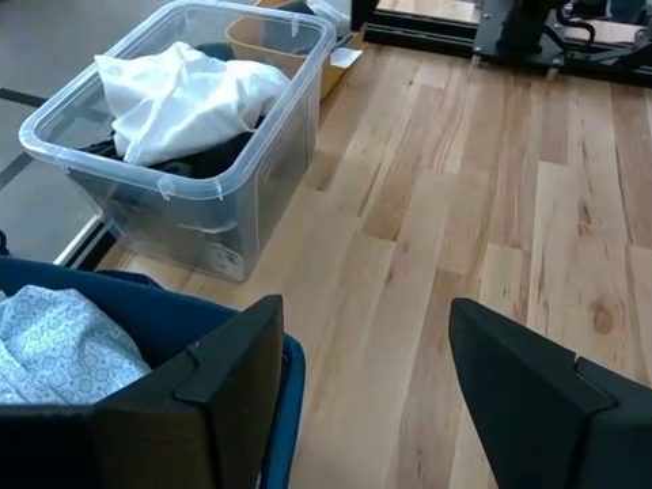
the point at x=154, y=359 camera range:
29.5 cm.
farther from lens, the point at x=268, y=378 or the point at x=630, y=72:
The point at x=630, y=72.
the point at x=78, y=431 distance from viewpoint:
3.4 cm.
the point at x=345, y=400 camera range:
35.6 cm.
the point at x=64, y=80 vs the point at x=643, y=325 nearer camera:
The point at x=643, y=325.
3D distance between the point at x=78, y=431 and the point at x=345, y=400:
34.2 cm.
